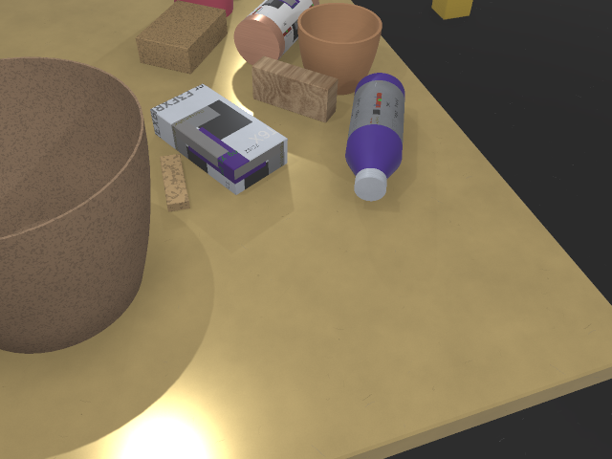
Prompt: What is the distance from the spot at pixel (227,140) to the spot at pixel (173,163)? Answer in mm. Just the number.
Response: 60

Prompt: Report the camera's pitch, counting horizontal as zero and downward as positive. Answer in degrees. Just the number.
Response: 47

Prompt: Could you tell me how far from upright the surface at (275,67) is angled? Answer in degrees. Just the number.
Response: 89

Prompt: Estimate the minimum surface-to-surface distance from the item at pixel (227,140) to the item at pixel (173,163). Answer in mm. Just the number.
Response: 7

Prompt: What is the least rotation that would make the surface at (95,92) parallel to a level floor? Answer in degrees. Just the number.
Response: 86

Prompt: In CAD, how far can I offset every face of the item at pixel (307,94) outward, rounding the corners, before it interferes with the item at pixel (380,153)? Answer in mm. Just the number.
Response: 20

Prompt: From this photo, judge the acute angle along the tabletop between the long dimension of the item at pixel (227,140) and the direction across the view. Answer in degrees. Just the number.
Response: 45

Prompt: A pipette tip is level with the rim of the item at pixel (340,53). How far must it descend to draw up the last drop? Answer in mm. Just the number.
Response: 67

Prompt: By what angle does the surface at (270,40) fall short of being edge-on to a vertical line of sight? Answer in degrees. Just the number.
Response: 0

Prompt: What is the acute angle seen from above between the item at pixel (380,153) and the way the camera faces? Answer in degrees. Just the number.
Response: 7

